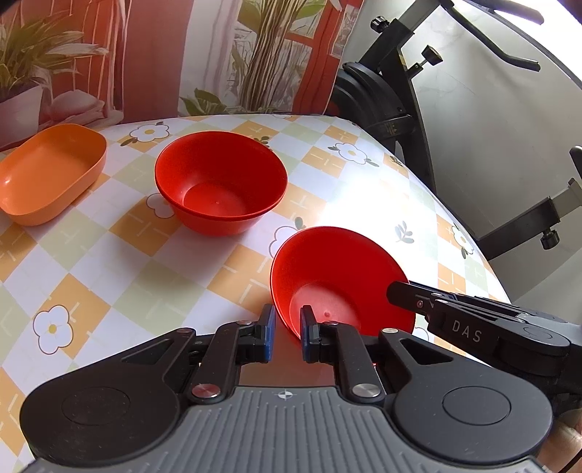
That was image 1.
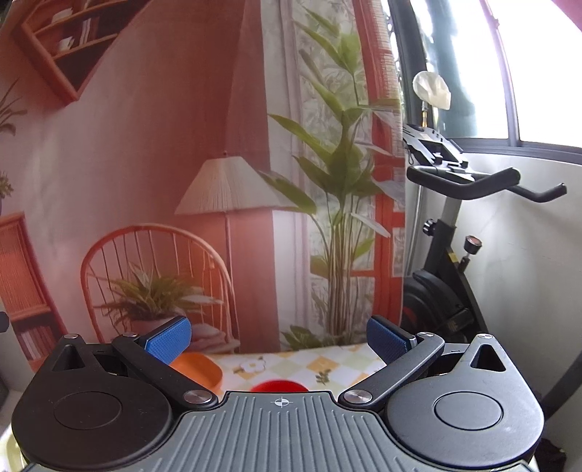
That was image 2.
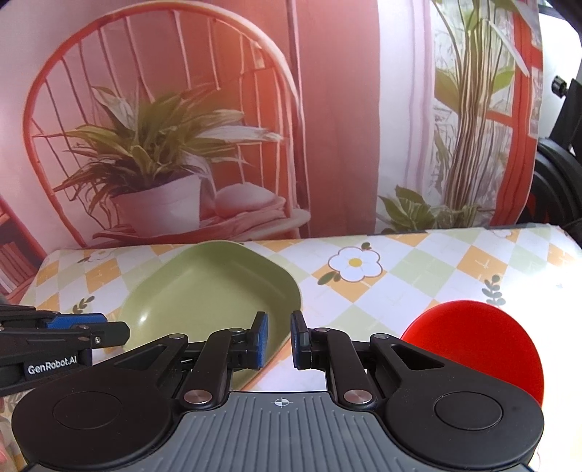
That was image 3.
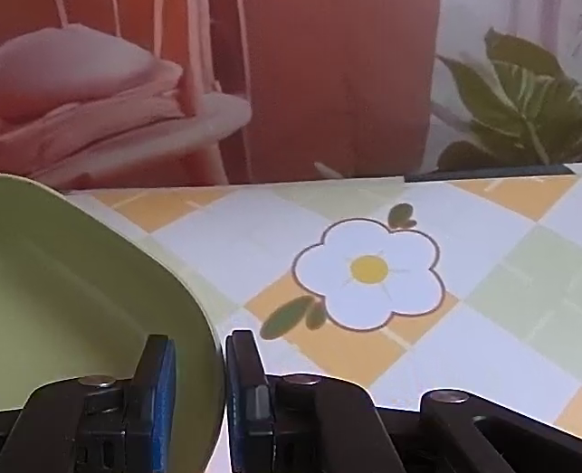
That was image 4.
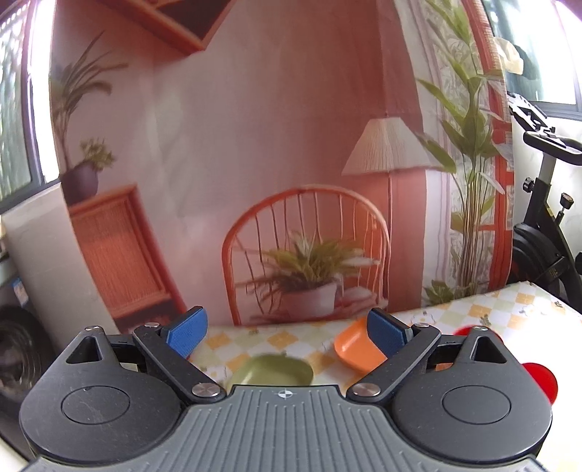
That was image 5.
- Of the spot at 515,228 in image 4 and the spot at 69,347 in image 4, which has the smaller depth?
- the spot at 69,347 in image 4
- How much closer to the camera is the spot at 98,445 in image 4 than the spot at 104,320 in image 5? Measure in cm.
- 86.0cm
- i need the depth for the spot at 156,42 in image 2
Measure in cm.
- 45.1cm
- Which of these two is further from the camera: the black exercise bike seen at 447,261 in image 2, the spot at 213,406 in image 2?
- the black exercise bike seen at 447,261 in image 2
